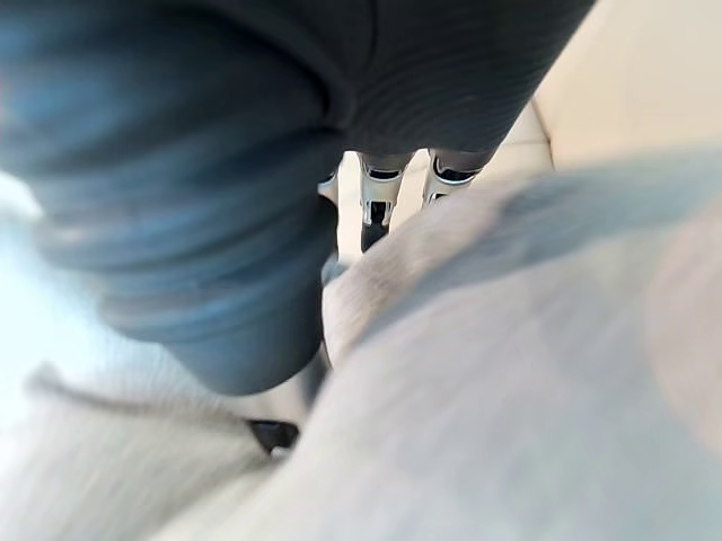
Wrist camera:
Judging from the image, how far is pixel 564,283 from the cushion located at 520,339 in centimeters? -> 2.1
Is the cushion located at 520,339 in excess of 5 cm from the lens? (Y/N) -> Y
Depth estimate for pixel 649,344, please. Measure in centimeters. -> 7.5
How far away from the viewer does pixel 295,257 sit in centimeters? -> 4.8
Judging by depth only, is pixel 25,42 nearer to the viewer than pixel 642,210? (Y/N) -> Y
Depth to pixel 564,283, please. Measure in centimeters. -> 8.5
